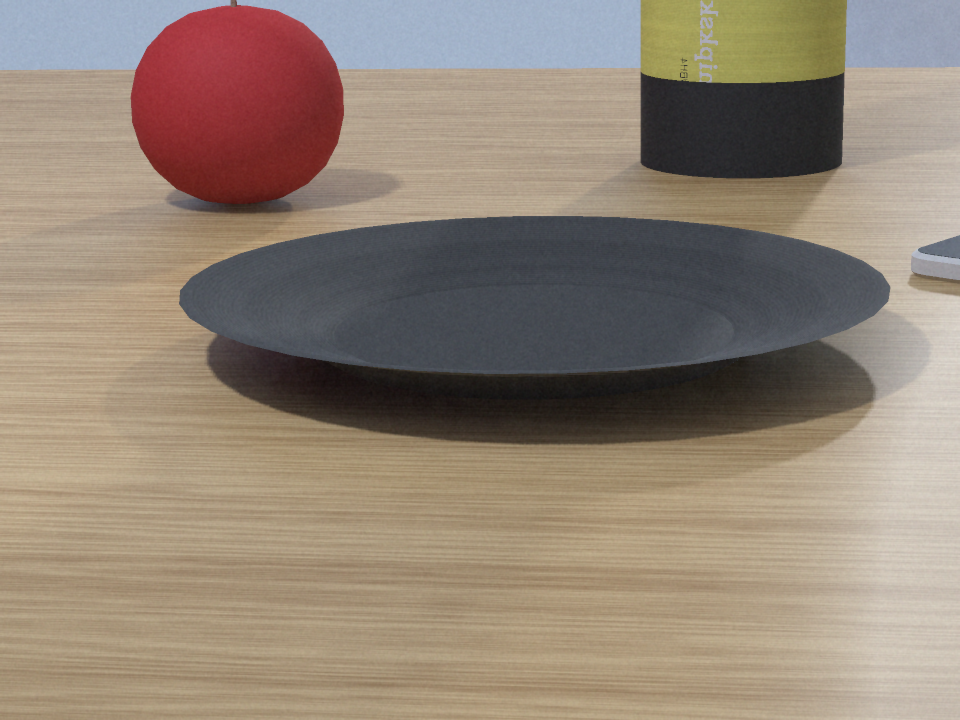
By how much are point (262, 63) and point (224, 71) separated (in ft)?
0.049

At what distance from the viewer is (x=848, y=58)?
6084 mm

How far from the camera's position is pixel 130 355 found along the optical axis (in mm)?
591

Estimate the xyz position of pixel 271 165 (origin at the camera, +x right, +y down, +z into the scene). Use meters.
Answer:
(-0.080, -0.075, 0.790)

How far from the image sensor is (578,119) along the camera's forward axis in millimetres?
1036

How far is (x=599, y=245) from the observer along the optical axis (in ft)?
2.197

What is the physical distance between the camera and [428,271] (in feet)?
2.149

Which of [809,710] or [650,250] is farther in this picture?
[650,250]

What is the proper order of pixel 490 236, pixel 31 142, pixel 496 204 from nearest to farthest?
1. pixel 490 236
2. pixel 496 204
3. pixel 31 142

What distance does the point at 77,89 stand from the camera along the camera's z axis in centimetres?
118.7

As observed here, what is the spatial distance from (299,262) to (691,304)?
0.123m

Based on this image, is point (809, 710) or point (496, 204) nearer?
point (809, 710)

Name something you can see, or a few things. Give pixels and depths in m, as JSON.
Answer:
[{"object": "plate", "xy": [534, 302], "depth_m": 0.630}]

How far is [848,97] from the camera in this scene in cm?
109.9

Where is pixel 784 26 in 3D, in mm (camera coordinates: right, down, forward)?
(125, -137, 846)

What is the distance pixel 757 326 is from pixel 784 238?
2.84 inches

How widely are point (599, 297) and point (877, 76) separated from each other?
600 millimetres

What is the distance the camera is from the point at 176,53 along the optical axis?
30.87 inches
